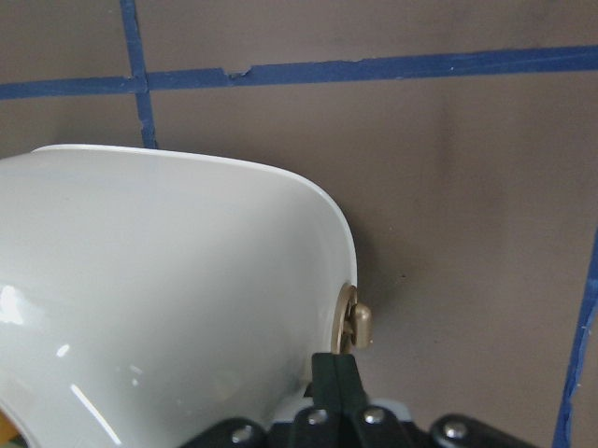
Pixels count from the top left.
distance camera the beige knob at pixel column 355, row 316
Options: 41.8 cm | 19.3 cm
19.3 cm
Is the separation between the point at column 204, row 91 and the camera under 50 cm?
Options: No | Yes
Yes
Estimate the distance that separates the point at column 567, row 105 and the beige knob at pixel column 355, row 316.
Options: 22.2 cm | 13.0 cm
13.0 cm
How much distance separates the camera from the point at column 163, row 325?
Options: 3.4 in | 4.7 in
4.7 in
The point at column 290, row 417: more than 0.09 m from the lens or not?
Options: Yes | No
Yes
